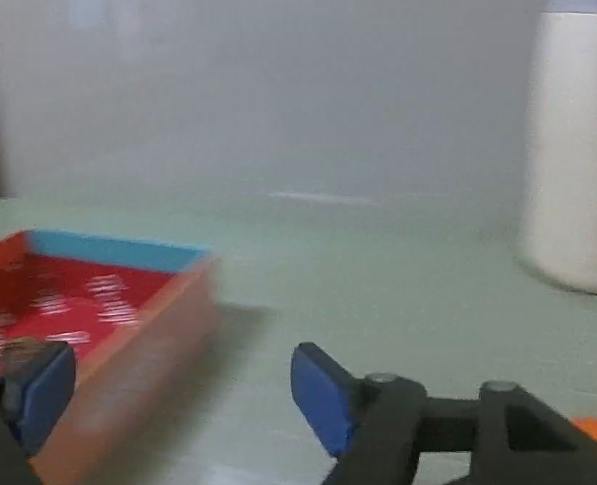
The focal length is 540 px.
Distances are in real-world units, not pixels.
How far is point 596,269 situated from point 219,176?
42.2cm

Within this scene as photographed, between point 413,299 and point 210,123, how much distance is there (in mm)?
324

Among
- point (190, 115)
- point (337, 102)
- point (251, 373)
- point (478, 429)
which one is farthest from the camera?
point (190, 115)

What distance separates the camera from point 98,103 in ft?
2.126

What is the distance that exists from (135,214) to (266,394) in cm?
38.9

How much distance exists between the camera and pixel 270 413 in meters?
0.293

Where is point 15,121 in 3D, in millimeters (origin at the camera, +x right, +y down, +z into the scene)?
(-410, -179, 704)

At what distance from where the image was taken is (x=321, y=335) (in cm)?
37.1

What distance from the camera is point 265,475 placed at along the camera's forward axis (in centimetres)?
24.7

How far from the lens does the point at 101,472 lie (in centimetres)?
24.0

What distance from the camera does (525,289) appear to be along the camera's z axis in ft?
1.377

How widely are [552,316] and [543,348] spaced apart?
0.050m

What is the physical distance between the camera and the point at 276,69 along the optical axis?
1.841 ft

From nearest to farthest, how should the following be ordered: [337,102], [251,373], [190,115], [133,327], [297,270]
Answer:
[133,327]
[251,373]
[297,270]
[337,102]
[190,115]

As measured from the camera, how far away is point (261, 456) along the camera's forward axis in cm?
25.9

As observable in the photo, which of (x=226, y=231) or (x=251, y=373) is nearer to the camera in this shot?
(x=251, y=373)

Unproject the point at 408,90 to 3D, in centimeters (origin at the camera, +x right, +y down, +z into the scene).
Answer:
(11.5, -14.9, 52.5)

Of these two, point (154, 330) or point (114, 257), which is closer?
point (154, 330)

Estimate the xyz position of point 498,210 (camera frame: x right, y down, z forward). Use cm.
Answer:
(20.8, -3.1, 53.3)

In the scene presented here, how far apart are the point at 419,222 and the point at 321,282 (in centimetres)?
17.0

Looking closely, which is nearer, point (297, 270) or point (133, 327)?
point (133, 327)

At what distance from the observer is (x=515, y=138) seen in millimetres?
504

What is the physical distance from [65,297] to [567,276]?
40.6 cm
